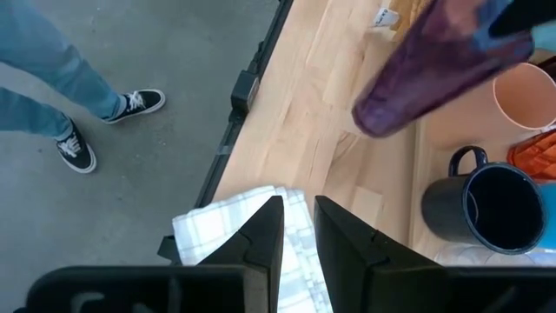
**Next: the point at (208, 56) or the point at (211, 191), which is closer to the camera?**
the point at (211, 191)

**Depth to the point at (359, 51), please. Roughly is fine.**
489mm

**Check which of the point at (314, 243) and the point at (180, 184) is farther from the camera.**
the point at (180, 184)

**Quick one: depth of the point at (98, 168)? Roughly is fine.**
1214mm

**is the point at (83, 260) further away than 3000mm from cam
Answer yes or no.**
no

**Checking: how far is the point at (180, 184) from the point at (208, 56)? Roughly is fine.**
633mm

